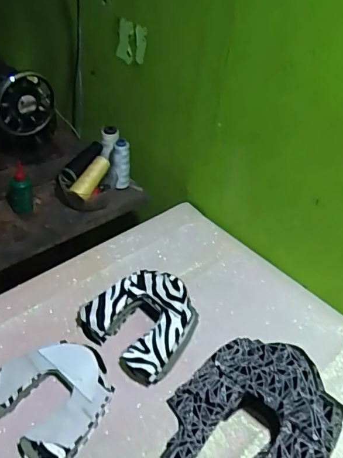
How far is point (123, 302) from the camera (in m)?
0.665
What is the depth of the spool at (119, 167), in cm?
98.1
